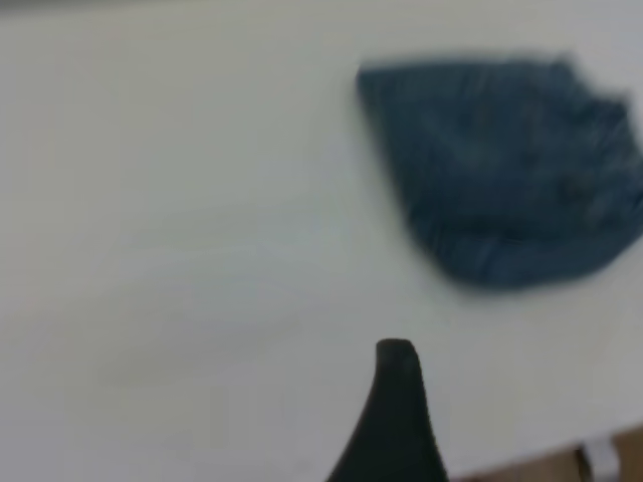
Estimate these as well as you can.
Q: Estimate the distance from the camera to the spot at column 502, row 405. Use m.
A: 0.463 metres.
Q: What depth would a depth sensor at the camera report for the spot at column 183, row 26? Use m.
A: 0.624 metres.
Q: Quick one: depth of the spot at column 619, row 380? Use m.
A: 0.480 metres.
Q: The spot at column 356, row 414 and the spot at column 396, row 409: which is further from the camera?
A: The spot at column 356, row 414.
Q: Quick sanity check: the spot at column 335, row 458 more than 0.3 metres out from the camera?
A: Yes.
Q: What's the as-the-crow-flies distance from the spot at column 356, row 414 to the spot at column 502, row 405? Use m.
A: 0.111 metres.
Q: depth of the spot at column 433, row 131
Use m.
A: 0.567 metres.
